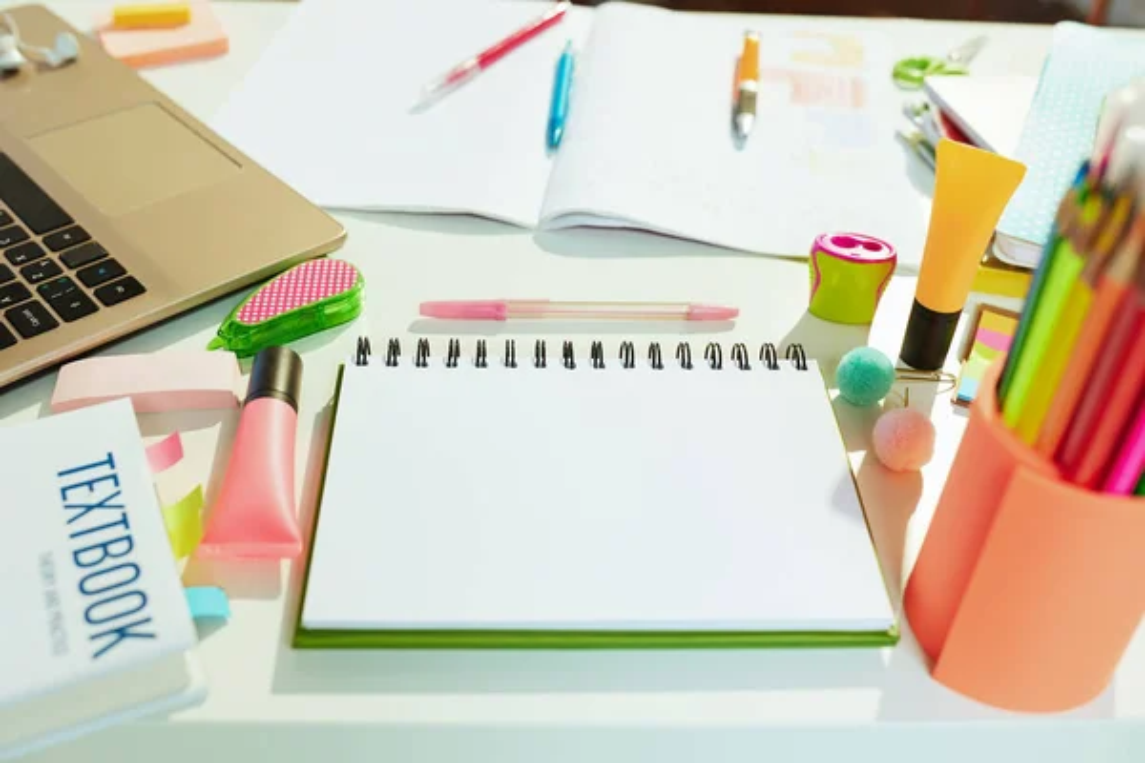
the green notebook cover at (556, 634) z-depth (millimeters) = 627
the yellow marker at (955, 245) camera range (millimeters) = 724
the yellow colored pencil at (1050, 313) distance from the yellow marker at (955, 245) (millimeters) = 175
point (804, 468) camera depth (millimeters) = 691
